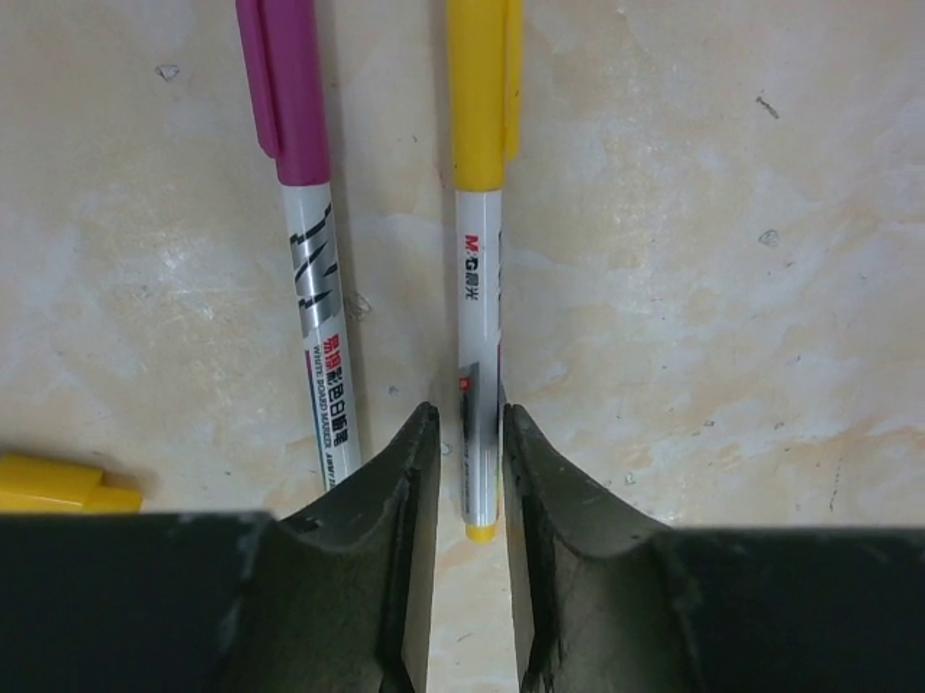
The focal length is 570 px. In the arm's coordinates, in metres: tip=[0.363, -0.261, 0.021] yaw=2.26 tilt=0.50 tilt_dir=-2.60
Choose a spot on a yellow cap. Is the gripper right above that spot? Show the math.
Yellow cap: at (36, 484)
Spot straight below the gripper: (473, 419)
Offset right in the picture ≈ -0.111 m
Offset up in the picture ≈ -0.010 m
Picture right, in the arm's axes = (cos(yaw), sin(yaw)) = (cos(2.26), sin(2.26)) = (-0.636, 0.772)
Picture up, in the arm's axes = (-sin(yaw), cos(yaw)) = (-0.772, -0.636)
Move = offset right * picture right + offset up * picture up = -0.111 * (-0.636, 0.772) + (-0.010) * (-0.772, -0.636) = (0.078, -0.079) m
Target = tip + move = (0.363, -0.261) + (0.078, -0.079) = (0.441, -0.340) m
Distance to move = sqrt(0.078^2 + (-0.079)^2) = 0.111 m
Lined up (within 0.02 m)? 0.111 >= 0.02, so no
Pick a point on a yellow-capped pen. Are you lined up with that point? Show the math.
Yellow-capped pen: at (486, 28)
Spot straight below the gripper: (473, 419)
Offset right in the picture ≈ 0.003 m
Offset up in the picture ≈ 0.090 m
Picture right, in the arm's axes = (cos(yaw), sin(yaw)) = (cos(2.26), sin(2.26)) = (-0.636, 0.772)
Picture up, in the arm's axes = (-sin(yaw), cos(yaw)) = (-0.772, -0.636)
Move = offset right * picture right + offset up * picture up = 0.003 * (-0.636, 0.772) + 0.090 * (-0.772, -0.636) = (-0.071, -0.055) m
Target = tip + move = (0.363, -0.261) + (-0.071, -0.055) = (0.292, -0.316) m
Distance to move = sqrt((-0.071)^2 + (-0.055)^2) = 0.090 m
Lined up (within 0.02 m)? 0.090 >= 0.02, so no
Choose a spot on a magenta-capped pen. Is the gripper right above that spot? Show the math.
Magenta-capped pen: at (278, 28)
Spot straight below the gripper: (473, 419)
Offset right in the picture ≈ -0.036 m
Offset up in the picture ≈ 0.089 m
Picture right, in the arm's axes = (cos(yaw), sin(yaw)) = (cos(2.26), sin(2.26)) = (-0.636, 0.772)
Picture up, in the arm's axes = (-sin(yaw), cos(yaw)) = (-0.772, -0.636)
Move = offset right * picture right + offset up * picture up = -0.036 * (-0.636, 0.772) + 0.089 * (-0.772, -0.636) = (-0.046, -0.084) m
Target = tip + move = (0.363, -0.261) + (-0.046, -0.084) = (0.317, -0.345) m
Distance to move = sqrt((-0.046)^2 + (-0.084)^2) = 0.096 m
Lined up (within 0.02 m)? 0.096 >= 0.02, so no
